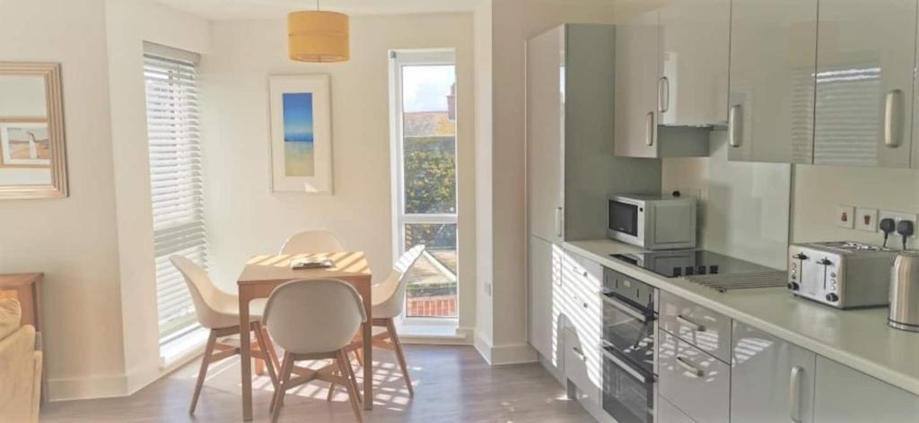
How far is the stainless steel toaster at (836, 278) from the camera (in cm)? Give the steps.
Edges: (788, 273), (890, 276)
True size ≈ 34.4 cm
Apparent size = √((890 − 788)² + (276 − 273)²) = 102 px
Focal length ≈ 650 px
Distance from the camera = focal length × true size / apparent size = 650 × 34.4 / 102 = 219.2 cm
